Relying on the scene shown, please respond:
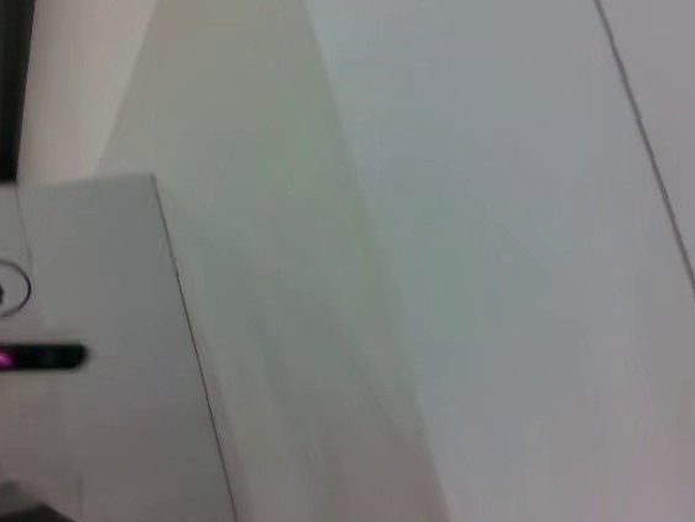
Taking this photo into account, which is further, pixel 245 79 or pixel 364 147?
pixel 245 79

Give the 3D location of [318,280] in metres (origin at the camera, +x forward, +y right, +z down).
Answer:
(1.122, -0.044, 0.029)

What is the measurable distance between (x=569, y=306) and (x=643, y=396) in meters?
0.094

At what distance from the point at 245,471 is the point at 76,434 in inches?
18.12

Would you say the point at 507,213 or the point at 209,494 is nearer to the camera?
the point at 507,213

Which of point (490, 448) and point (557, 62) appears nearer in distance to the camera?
point (557, 62)

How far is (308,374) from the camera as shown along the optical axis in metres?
1.302

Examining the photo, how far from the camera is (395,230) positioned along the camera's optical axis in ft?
2.871

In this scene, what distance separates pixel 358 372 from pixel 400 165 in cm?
46.4

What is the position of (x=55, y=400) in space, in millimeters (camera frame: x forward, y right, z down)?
(1891, -734, 349)

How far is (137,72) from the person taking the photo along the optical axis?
1.884 meters

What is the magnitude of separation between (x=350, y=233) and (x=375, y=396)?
313 millimetres

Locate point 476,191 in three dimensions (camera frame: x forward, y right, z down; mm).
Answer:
(730, 126, -68)

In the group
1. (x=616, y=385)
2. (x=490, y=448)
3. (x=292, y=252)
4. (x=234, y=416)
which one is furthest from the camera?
(x=234, y=416)

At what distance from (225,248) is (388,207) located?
68.2cm

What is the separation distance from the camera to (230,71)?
4.300 feet

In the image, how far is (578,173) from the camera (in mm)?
611

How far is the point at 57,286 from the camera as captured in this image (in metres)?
1.953

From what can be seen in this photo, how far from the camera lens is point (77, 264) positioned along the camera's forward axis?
77.85 inches

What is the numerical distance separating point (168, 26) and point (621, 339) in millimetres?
1308

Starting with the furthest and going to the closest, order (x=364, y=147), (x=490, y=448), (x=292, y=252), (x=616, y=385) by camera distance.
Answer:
(x=292, y=252)
(x=364, y=147)
(x=490, y=448)
(x=616, y=385)

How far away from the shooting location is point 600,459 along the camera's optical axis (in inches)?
24.52

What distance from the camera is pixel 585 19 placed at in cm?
58.9
